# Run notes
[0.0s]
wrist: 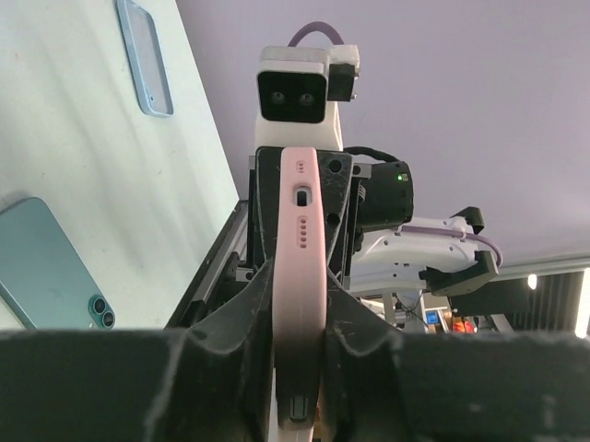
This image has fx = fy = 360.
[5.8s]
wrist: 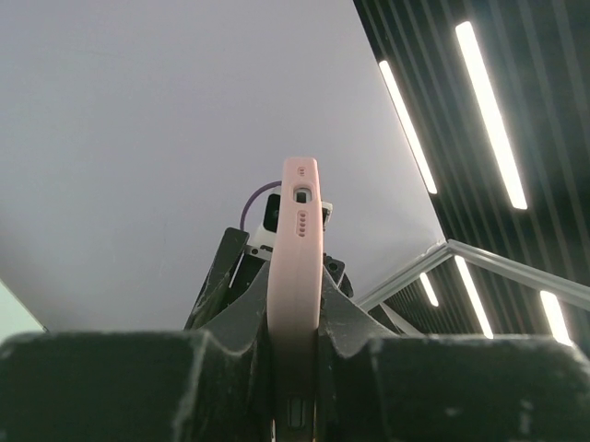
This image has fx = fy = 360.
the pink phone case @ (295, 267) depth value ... 9.1 cm.
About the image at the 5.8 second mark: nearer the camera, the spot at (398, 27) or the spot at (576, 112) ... The spot at (576, 112).
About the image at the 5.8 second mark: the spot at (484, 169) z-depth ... 244.2 cm.
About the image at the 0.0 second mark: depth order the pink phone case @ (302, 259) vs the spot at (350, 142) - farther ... The spot at (350, 142).
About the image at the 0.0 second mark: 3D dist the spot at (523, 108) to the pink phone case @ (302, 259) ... 82.8 cm.
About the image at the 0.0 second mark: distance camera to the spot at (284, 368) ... 9.1 cm.
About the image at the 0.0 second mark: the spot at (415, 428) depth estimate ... 3.5 cm.
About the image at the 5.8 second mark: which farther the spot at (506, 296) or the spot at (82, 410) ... The spot at (506, 296).
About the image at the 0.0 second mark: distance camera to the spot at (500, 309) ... 103.6 cm.
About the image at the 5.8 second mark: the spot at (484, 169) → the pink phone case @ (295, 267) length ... 270.0 cm.
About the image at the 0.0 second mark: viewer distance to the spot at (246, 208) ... 85.7 cm.
